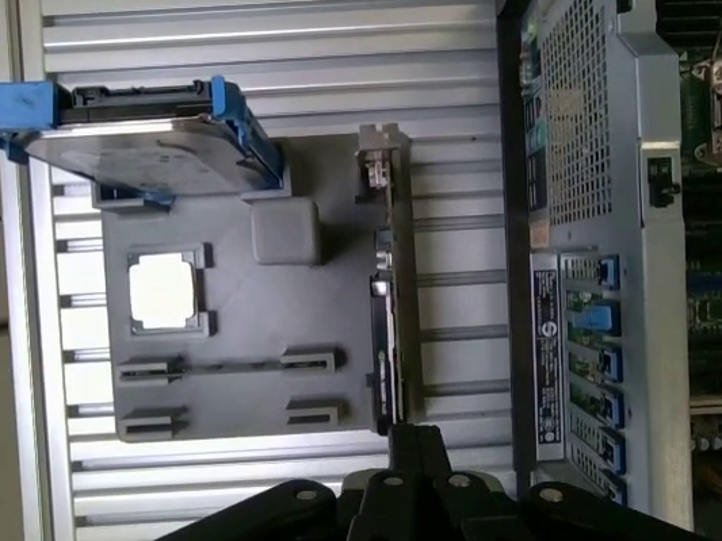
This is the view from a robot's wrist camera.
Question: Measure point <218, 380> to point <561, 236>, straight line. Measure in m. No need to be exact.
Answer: 0.25 m.

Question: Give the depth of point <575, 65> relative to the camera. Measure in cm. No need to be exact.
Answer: 27 cm.

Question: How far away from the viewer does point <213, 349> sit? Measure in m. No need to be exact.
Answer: 0.38 m.

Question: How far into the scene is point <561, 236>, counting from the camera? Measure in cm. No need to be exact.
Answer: 30 cm.

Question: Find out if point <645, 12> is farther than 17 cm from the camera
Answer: Yes.

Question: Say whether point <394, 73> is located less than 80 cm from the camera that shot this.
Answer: Yes.

